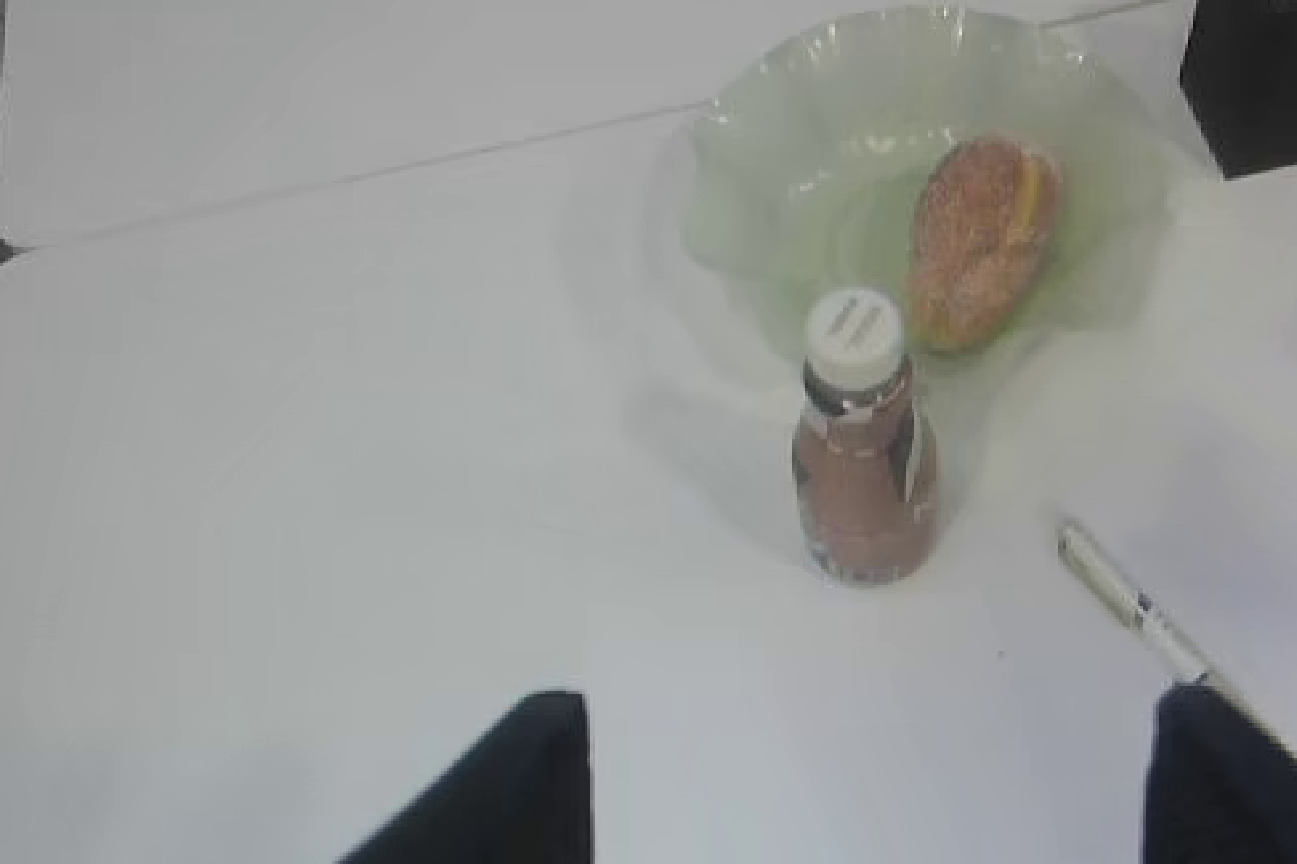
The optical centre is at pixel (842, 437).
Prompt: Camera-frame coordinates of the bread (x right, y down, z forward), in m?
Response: [0.063, -0.100, 0.572]

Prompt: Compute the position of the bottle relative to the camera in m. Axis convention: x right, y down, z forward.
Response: [0.007, 0.000, 0.455]

